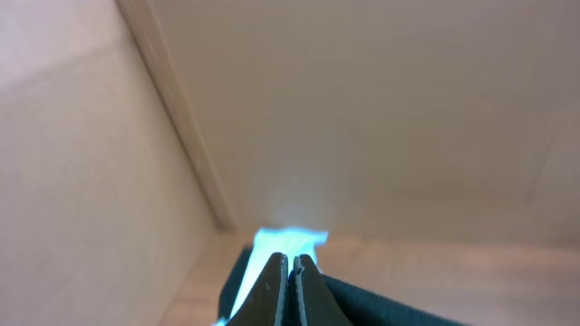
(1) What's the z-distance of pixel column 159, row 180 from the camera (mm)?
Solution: 757 millimeters
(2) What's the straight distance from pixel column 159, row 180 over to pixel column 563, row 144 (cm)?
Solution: 93.0 centimeters
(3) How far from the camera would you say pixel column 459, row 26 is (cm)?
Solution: 52.3 centimeters
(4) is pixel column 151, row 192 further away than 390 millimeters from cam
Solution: yes
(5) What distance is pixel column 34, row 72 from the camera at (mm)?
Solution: 473 millimeters
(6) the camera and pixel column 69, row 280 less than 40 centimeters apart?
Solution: no
